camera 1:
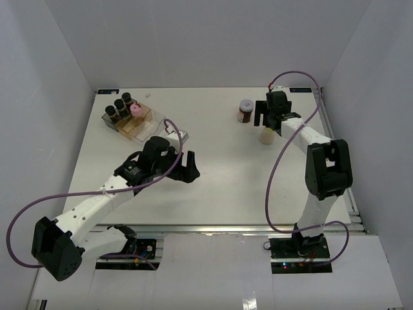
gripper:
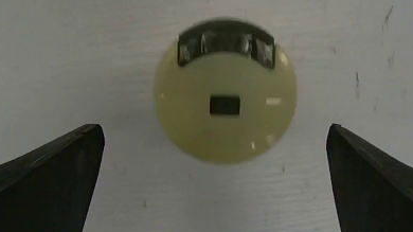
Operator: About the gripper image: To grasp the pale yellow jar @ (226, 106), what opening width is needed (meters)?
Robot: ~0.045 meters
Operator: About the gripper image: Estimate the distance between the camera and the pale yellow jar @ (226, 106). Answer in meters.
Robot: ~0.131 meters
